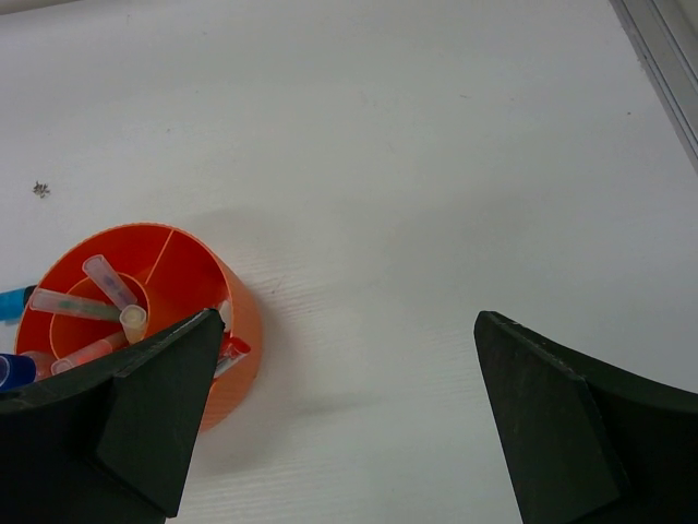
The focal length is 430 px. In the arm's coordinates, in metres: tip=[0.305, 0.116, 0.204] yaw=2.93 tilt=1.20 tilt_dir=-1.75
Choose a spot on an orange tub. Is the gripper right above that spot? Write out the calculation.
Orange tub: at (176, 277)
Going straight down, the gripper lands at: (370, 373)
Offset right in the image ≈ -0.134 m
Offset up in the image ≈ 0.061 m
Image right, in the arm's axes = (cos(yaw), sin(yaw)) = (cos(2.93), sin(2.93)) = (-0.978, 0.210)
Image up, in the arm's axes = (-sin(yaw), cos(yaw)) = (-0.210, -0.978)
Move = offset right · image right + offset up · image up = -0.134 · (-0.978, 0.210) + 0.061 · (-0.210, -0.978) = (0.118, -0.088) m
Goal = tip + move = (0.305, 0.116) + (0.118, -0.088) = (0.423, 0.028) m
Distance to move = √(0.118² + (-0.088)²) = 0.147 m
Lined up (within 0.02 m)? 0.147 ≥ 0.02, so no
